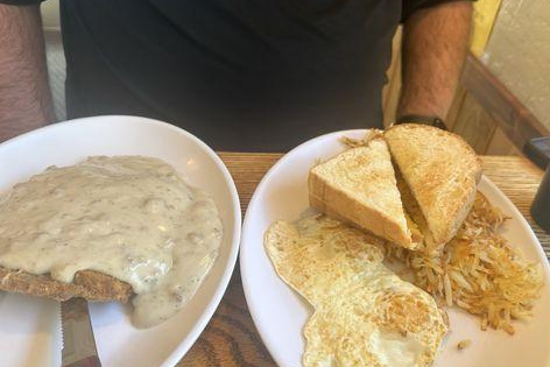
With the gripper opened to 10 mm, will the serrated knife blade at [76, 331] fit between the fingers?

no

With the gripper opened to 100 mm, will the toasted bread slice at [436, 174] fit between the fingers?

yes

How far into the scene is the serrated knife blade at [76, 331], counting from the camera? Tell me briefly.

Around 440 mm.

Work out how far the fried egg at [357, 312] is from the camera's viewpoint. Tell me briefly.

That's 490 mm.

How do the wristwatch at [422, 120] and the shredded hash browns at [478, 270] compare, which is closer to the camera? Tell me briefly.

Closer: the shredded hash browns

